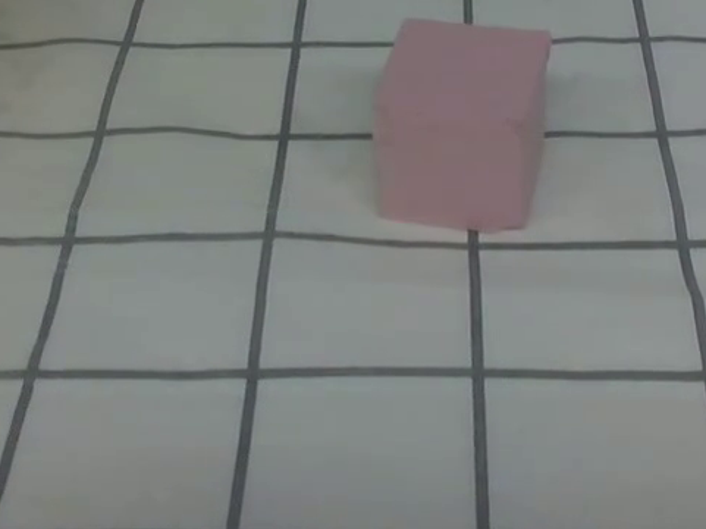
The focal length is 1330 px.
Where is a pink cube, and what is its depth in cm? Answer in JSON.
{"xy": [464, 72], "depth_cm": 31.8}
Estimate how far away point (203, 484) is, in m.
0.28
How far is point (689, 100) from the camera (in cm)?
36.2
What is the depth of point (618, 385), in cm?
29.6
